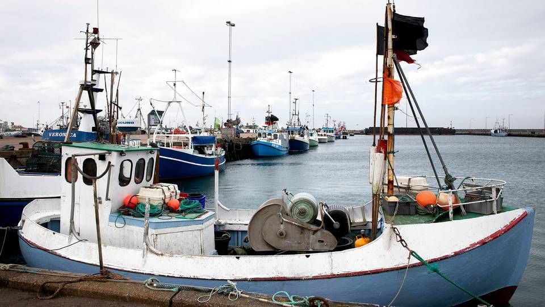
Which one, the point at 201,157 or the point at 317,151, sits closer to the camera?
the point at 201,157

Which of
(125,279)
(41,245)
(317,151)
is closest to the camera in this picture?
(125,279)

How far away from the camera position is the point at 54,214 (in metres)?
8.45

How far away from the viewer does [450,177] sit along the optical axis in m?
6.87

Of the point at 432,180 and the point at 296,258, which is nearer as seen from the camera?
the point at 296,258

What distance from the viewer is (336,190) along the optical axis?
77.5 ft

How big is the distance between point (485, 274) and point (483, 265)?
0.19 m

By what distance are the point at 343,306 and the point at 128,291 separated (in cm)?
242

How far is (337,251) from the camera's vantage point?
630cm

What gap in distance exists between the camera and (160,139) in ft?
99.8

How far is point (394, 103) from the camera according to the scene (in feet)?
22.6

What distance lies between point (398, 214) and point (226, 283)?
297 centimetres

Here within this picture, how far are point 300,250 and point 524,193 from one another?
19630 millimetres

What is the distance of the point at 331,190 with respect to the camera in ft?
78.6

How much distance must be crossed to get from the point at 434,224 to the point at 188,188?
20296 mm

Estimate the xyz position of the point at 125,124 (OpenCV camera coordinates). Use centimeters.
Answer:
(-878, -171, 2289)

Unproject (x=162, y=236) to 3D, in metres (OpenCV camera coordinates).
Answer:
(-1.82, 1.37, 6.31)

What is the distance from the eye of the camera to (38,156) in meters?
13.3

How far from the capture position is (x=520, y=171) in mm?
31484

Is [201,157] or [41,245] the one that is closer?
[41,245]

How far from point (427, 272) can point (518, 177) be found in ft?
88.3

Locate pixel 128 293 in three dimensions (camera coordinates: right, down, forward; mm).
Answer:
(-1640, 1588, 4344)

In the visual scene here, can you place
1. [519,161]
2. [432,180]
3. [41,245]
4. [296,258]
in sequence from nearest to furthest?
[296,258]
[41,245]
[432,180]
[519,161]
